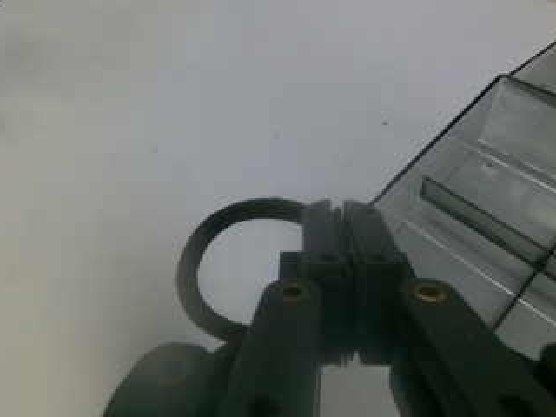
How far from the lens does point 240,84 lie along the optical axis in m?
0.278

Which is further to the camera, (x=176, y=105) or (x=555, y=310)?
(x=176, y=105)

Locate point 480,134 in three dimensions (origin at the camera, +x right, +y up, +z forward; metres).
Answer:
(0.111, 0.040, 0.198)

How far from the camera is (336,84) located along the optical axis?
0.844 ft

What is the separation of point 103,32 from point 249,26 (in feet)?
0.482

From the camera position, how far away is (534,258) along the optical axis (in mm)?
162

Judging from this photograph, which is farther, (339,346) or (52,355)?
(52,355)

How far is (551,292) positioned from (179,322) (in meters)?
0.169

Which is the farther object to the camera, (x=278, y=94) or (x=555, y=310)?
(x=278, y=94)

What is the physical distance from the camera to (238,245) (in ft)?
0.667

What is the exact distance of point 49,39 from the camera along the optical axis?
1.228 ft

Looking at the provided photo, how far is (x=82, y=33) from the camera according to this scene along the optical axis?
36.8 cm

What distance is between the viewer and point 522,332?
0.148 meters

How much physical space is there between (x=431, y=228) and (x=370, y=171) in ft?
0.160

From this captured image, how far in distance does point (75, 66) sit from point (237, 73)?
0.155 meters

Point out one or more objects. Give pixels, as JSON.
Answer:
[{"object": "ring", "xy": [223, 252]}]

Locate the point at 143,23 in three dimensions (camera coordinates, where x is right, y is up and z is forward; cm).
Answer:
(-12.4, 17.2, 35.7)

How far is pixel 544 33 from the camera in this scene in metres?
0.242
